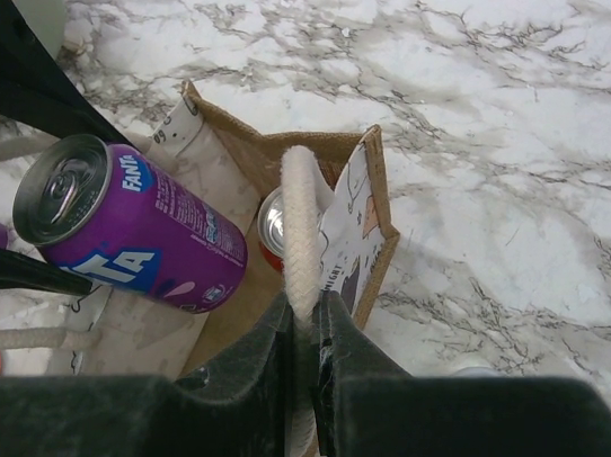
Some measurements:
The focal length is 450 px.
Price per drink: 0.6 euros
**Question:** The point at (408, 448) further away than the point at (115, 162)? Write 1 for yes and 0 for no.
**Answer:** 0

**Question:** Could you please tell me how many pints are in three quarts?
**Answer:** There are six pints in three quarts.

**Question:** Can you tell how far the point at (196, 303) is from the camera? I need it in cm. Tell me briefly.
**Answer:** 26.1 cm, roughly.

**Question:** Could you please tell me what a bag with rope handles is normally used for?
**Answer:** It is normally used for carrying items such as shopping or gifts.

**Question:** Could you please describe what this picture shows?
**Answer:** A dark gripper is beside a purple Fanta can at an open bag with a light rope handle, which has another can inside and rests on a white and grey marbled surface.

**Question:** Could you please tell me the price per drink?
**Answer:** The price per drink is 0.6 euros.

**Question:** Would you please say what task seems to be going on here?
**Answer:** The gripper seems to be putting a drink can into a bag or taking one out of it.

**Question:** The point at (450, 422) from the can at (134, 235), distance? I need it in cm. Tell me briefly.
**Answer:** approx 18.8 cm

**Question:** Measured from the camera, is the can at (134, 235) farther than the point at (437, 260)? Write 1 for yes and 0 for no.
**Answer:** 0

